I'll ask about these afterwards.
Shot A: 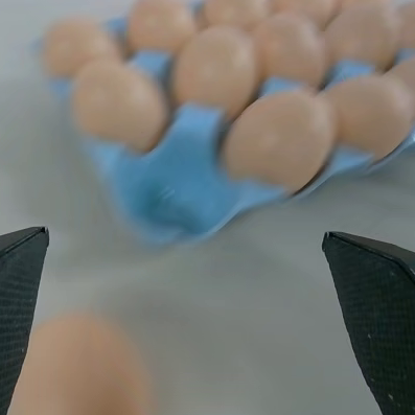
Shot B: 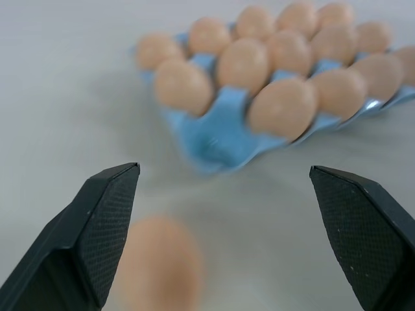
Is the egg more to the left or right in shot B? right
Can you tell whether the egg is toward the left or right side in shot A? right
